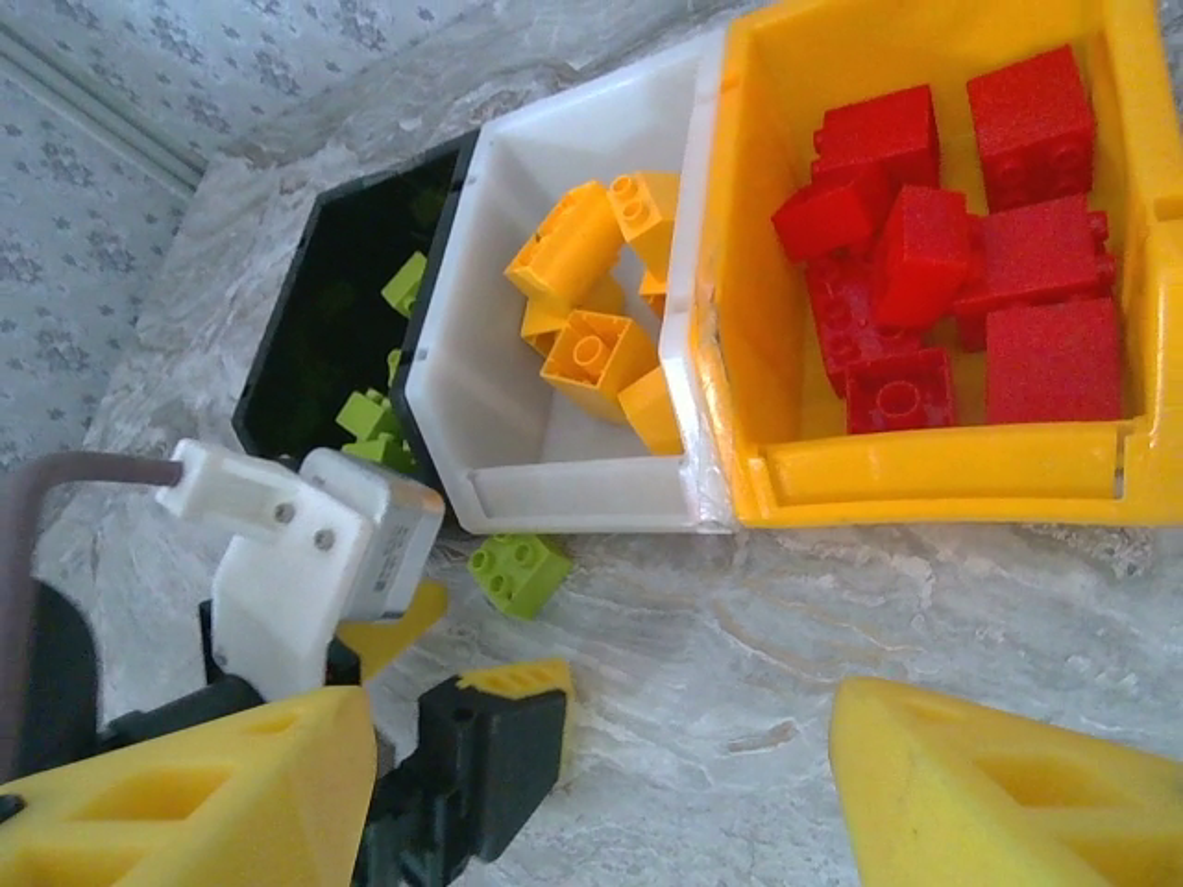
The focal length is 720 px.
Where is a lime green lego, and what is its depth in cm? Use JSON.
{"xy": [520, 571], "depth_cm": 29.3}
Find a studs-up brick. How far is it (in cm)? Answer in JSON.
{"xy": [1032, 111], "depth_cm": 23.4}
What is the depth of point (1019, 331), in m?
0.209
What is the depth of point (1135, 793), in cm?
6.2
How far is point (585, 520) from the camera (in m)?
0.267
